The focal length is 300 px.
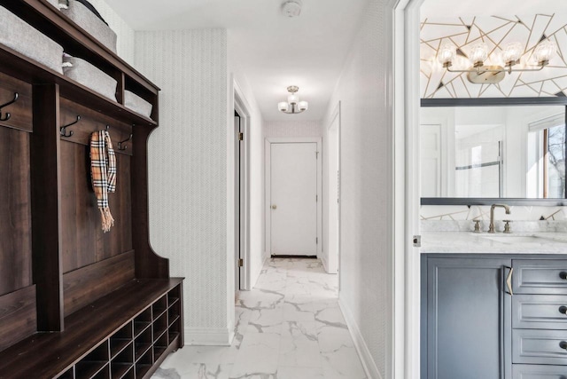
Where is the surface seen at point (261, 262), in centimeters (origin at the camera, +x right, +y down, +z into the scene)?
(-32, 108, 446)

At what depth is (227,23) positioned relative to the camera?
2.13 meters

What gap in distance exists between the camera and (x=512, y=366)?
1556mm

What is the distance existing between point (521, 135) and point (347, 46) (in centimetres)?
145

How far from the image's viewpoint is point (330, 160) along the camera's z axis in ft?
13.7

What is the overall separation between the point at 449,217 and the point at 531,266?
2.26ft

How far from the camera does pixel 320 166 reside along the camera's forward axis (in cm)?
504

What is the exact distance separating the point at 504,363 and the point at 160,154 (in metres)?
2.46

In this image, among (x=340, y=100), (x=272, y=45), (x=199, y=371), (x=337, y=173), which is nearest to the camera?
(x=199, y=371)

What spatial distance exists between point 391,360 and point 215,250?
1.34m

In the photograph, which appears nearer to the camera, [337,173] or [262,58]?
[262,58]

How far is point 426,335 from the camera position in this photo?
5.15 feet

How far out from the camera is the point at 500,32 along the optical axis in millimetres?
2141

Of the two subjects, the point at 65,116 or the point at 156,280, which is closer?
the point at 65,116

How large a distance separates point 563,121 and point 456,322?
171 cm

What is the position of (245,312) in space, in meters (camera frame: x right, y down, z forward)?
(-0.36, 1.17, 2.86)

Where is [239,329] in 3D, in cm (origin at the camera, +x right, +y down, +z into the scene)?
(-37, 117, 252)

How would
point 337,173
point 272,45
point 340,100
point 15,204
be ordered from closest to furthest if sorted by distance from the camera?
point 15,204, point 272,45, point 340,100, point 337,173

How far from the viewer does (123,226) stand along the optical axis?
207cm

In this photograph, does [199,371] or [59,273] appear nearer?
[59,273]

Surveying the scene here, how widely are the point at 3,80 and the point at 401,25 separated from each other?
1.78 m

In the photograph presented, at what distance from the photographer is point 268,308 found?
2959 millimetres

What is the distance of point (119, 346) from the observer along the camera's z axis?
150 centimetres
